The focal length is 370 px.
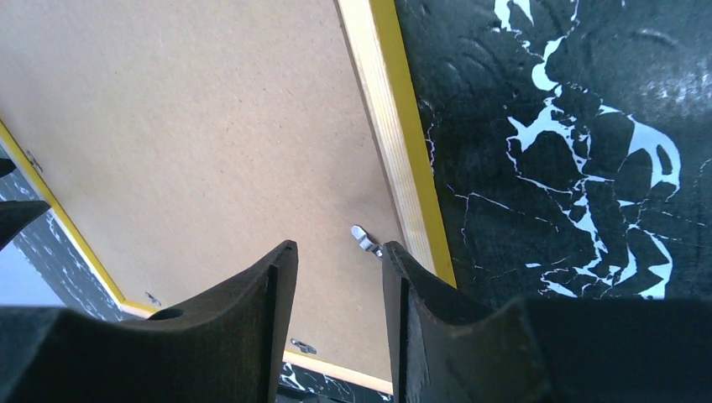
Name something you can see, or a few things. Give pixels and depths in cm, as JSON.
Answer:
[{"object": "metal clip", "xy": [365, 238], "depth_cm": 19.3}, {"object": "backing board", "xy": [210, 126], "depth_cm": 20.4}]

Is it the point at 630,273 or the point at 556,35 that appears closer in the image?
the point at 556,35

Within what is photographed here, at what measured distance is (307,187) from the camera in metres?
0.197

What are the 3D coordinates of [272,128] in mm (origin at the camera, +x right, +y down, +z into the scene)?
(-44, -40, 188)

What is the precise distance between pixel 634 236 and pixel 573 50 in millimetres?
74

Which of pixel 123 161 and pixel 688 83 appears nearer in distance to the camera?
pixel 688 83

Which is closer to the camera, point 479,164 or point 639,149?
point 639,149

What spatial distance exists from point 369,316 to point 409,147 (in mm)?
121

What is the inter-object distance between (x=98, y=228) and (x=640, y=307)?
0.433 m

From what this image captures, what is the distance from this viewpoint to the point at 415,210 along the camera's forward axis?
157 mm

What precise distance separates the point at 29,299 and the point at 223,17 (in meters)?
0.799

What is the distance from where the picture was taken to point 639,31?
10.8cm

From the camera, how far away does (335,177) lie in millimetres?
184

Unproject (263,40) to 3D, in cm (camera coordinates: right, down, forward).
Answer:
(-4.2, -7.5, 16.5)

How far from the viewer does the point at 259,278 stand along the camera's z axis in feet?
0.324

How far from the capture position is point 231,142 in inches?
8.09

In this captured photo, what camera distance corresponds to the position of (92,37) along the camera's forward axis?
0.216 m

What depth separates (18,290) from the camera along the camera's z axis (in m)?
0.670
